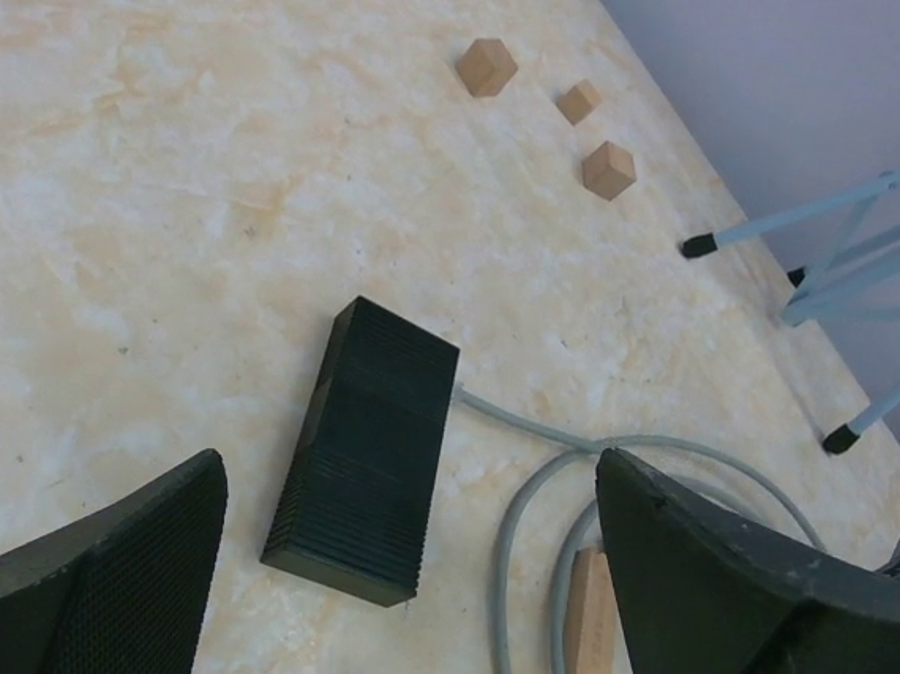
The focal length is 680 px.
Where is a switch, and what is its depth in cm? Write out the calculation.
Location: (363, 450)
Opposite edges: (334, 588), (416, 325)
Size in the image = √((416 - 334)² + (588 - 325)²) = 275 px
Real size ≈ 14.1 cm
Distance = focal length × real size / size in the image = 680 × 14.1 / 275 = 34.9 cm
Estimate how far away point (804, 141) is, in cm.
71.6
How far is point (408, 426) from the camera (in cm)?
33.8
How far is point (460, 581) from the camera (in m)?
0.35
